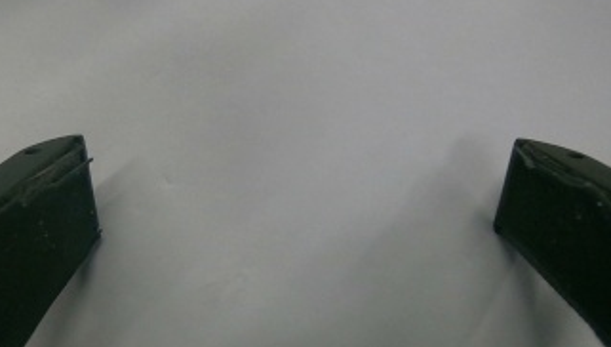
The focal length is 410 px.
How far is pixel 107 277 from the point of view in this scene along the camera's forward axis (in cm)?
9.0

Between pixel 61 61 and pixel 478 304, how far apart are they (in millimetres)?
123

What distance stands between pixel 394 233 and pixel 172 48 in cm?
7.8

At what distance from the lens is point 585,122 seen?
0.384 ft

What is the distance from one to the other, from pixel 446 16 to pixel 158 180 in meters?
0.097

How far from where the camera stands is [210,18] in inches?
4.67

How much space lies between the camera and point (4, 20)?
112 millimetres

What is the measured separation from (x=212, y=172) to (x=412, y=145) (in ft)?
0.169

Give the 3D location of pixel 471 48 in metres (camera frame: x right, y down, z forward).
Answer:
(0.048, -0.036, 0.123)

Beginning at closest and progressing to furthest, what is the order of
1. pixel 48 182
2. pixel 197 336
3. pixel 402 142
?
pixel 48 182 < pixel 197 336 < pixel 402 142

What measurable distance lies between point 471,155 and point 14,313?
103 mm

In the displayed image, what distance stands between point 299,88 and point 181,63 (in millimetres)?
34

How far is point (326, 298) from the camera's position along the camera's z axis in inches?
3.67

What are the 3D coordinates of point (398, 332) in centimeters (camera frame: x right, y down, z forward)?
(2.0, 3.4, 9.2)

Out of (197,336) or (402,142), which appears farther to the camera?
(402,142)

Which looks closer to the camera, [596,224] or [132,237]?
[596,224]

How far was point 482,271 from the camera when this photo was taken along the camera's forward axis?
9.9 cm

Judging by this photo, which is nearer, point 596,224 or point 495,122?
point 596,224

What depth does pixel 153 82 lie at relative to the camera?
4.28 inches

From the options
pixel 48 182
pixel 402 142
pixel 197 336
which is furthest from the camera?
pixel 402 142

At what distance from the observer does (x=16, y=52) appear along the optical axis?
0.108 m

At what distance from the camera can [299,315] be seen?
9.1cm

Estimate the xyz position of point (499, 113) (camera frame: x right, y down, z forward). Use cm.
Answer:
(5.2, -1.6, 11.6)
